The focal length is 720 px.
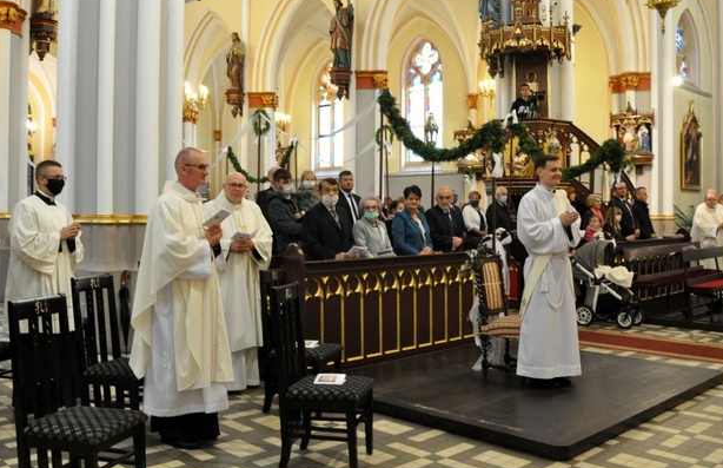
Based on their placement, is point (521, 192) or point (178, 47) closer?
point (178, 47)

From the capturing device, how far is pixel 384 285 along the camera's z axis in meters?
6.63

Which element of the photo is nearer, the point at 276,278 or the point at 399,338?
the point at 276,278

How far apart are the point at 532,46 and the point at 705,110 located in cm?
902

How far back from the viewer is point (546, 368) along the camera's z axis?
5.46 metres

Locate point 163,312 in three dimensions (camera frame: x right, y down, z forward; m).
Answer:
(-1.16, 0.46, 4.19)

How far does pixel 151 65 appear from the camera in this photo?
743cm

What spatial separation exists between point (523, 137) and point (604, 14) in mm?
11533

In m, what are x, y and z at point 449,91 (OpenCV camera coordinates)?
(2.56, -4.15, 20.98)

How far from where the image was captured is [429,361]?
659 cm

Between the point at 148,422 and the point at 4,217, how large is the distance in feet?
23.0

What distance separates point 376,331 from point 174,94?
3357 millimetres

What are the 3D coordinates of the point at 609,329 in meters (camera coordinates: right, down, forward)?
(3.07, 1.18, 8.97)

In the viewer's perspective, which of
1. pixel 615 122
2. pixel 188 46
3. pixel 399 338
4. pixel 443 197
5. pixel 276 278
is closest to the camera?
pixel 276 278

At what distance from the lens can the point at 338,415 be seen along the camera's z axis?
5.06 m

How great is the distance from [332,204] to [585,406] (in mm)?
2968

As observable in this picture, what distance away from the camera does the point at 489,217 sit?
1055cm

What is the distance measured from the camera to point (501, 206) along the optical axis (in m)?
10.6

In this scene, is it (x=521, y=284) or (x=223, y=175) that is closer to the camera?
(x=521, y=284)

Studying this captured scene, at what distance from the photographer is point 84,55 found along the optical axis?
7556 mm

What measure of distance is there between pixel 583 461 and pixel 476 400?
1.11 m

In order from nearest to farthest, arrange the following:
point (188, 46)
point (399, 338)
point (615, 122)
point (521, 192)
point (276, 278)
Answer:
point (276, 278) → point (399, 338) → point (521, 192) → point (615, 122) → point (188, 46)

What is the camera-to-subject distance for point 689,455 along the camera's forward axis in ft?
14.1
